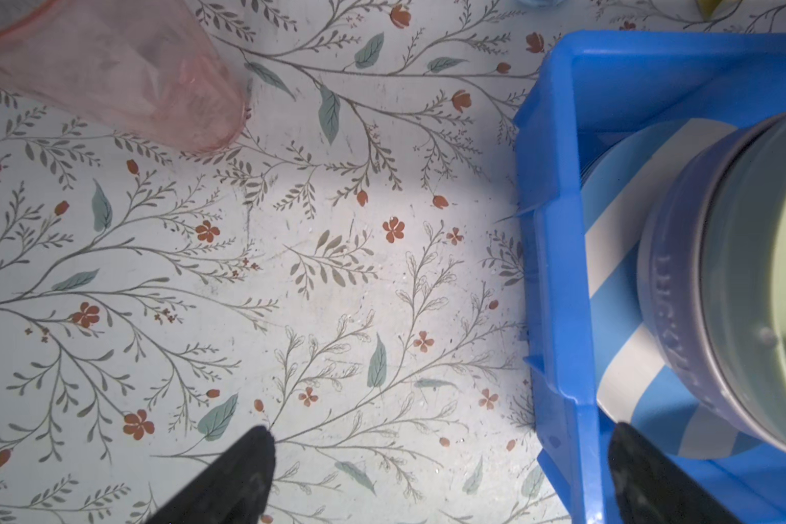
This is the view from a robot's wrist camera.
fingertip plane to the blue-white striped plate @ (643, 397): 9 centimeters
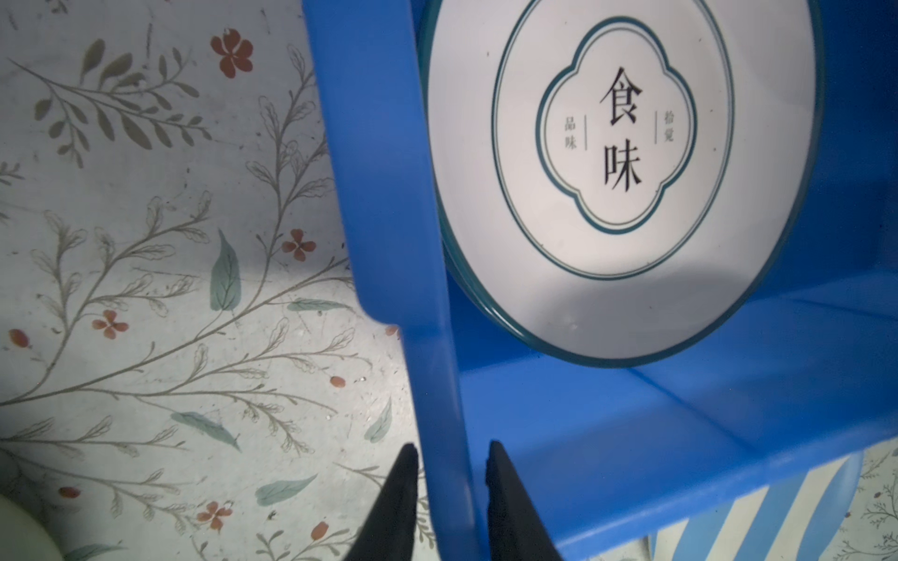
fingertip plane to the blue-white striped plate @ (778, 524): 9 centimeters
